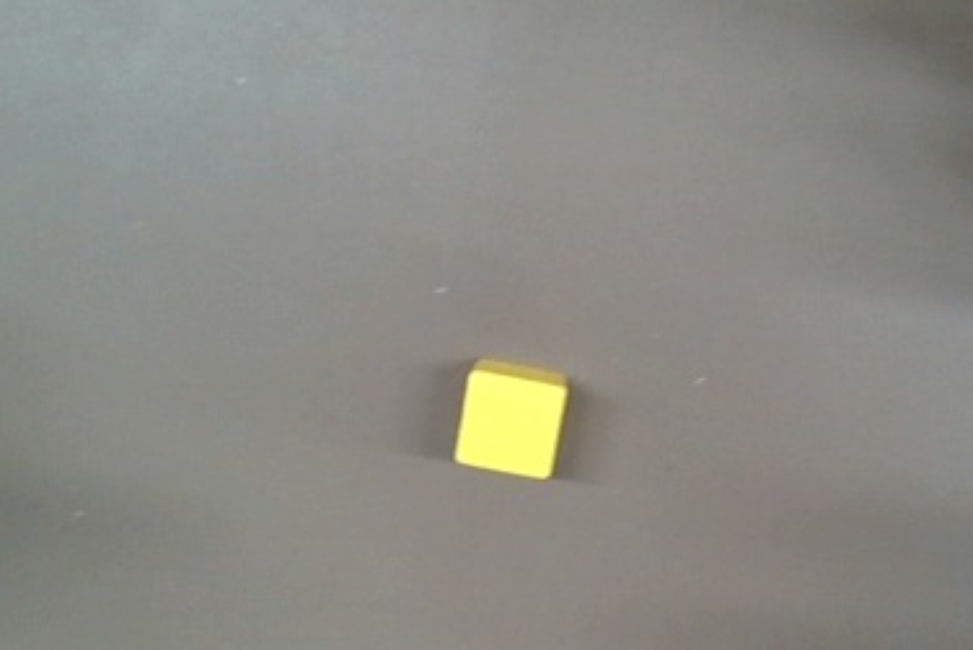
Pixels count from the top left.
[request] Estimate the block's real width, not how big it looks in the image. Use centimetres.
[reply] 5.4
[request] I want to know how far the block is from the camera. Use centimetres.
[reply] 51.5
